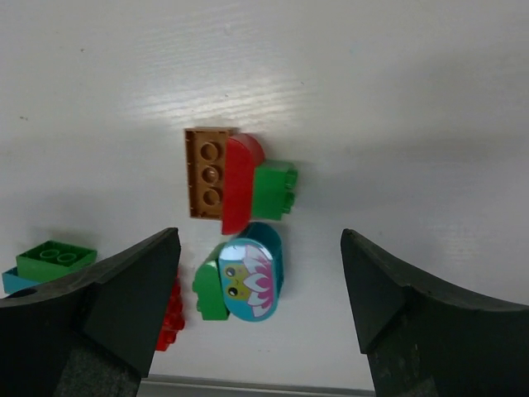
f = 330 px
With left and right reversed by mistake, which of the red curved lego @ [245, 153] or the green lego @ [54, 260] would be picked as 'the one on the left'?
The red curved lego
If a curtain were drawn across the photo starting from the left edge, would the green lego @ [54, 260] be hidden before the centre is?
Yes
